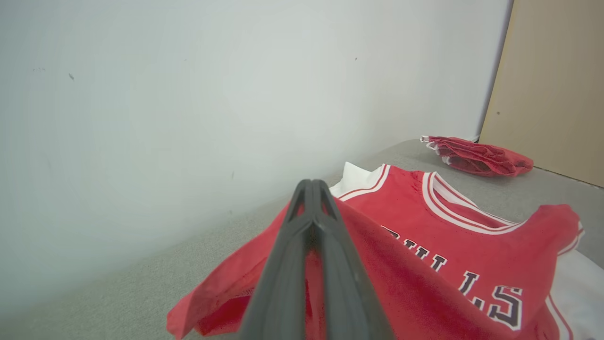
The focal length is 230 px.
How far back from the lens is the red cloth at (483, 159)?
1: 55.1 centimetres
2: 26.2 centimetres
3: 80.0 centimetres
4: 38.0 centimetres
4
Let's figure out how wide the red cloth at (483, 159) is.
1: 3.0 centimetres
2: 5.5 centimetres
2
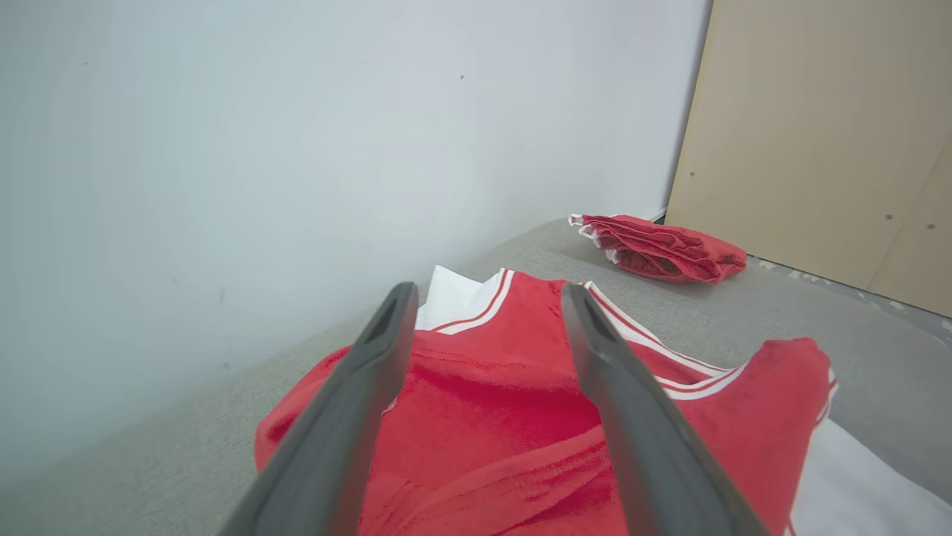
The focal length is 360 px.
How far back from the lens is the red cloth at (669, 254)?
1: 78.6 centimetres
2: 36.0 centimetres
2
